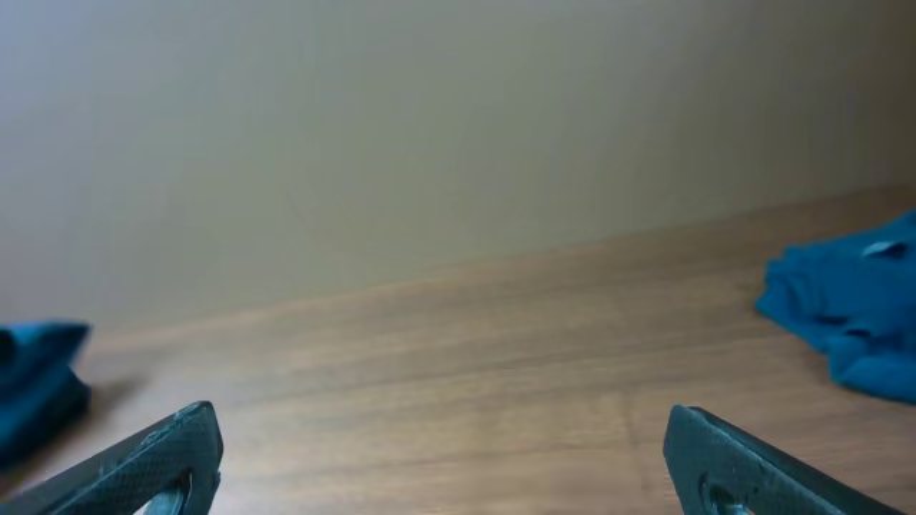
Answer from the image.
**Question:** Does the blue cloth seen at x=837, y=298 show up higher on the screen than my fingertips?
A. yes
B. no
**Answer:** A. yes

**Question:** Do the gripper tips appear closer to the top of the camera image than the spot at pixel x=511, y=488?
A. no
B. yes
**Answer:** B. yes

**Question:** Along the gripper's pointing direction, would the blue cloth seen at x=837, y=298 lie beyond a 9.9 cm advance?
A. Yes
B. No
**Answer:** A. Yes

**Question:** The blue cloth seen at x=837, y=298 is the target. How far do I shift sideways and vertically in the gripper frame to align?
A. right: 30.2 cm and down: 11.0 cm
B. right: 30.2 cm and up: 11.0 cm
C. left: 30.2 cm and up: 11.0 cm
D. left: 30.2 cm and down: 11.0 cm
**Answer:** A. right: 30.2 cm and down: 11.0 cm

